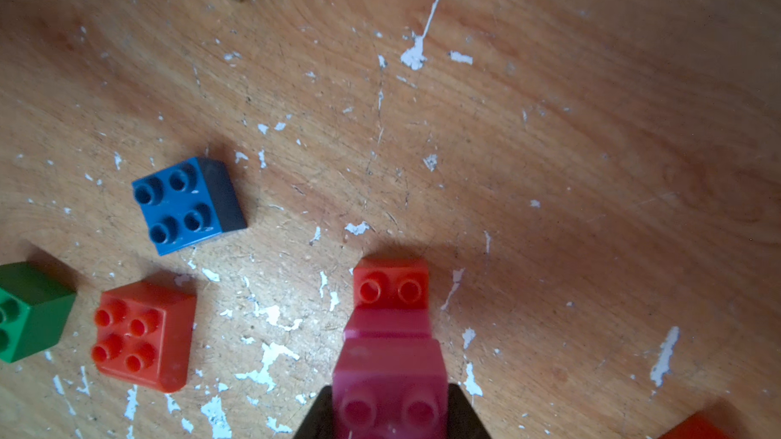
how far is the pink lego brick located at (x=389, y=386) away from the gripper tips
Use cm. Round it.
3 centimeters.
